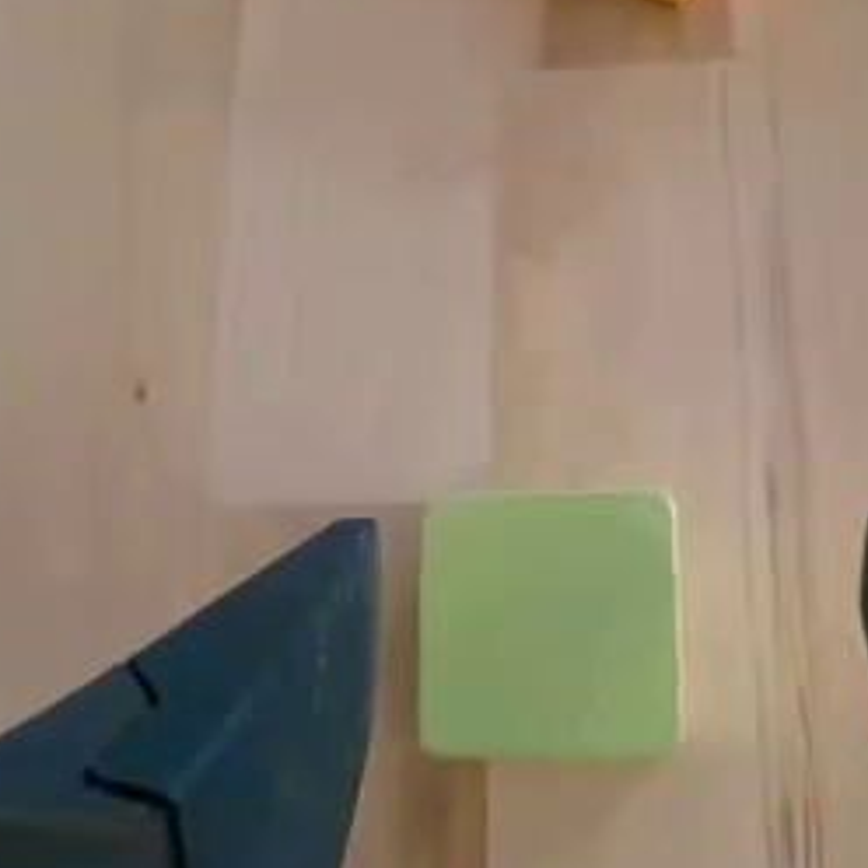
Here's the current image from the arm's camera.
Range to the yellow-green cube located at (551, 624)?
Around 131 mm.
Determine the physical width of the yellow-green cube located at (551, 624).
Around 30 mm.
